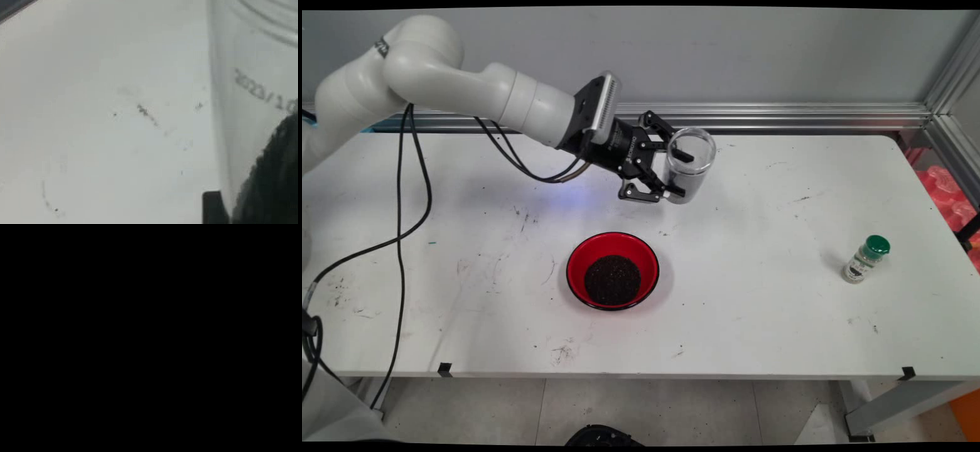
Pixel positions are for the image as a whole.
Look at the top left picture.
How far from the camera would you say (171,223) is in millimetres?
454

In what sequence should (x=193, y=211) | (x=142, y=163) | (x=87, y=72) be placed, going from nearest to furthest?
(x=193, y=211) < (x=142, y=163) < (x=87, y=72)

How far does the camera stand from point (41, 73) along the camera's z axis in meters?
0.67

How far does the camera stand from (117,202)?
19.59 inches

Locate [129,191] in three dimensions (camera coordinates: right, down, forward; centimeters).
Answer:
(-1.6, 6.7, 49.6)

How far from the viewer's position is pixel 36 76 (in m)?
0.67

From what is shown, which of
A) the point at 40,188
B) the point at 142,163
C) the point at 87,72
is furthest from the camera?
the point at 87,72

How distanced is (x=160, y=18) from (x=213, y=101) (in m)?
0.15

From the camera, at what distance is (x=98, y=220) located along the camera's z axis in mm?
498

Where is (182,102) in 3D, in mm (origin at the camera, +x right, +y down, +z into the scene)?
(30, -8, 522)

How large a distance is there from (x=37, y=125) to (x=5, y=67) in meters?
0.13

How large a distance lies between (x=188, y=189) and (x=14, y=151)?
0.22m

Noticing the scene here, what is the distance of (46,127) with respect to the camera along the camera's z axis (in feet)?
2.00

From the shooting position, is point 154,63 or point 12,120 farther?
point 12,120

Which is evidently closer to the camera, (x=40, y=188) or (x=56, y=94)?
(x=40, y=188)

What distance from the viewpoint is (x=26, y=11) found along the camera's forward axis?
76.7 centimetres

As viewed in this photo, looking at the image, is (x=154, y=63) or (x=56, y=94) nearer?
(x=154, y=63)

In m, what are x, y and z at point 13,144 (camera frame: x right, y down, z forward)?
(-0.137, 0.033, 0.623)

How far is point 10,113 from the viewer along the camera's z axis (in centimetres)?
65.7

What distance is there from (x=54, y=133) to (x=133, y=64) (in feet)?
0.34

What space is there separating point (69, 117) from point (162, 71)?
107 mm

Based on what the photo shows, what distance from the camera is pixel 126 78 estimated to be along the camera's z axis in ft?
1.92

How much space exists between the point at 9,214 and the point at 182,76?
204 millimetres
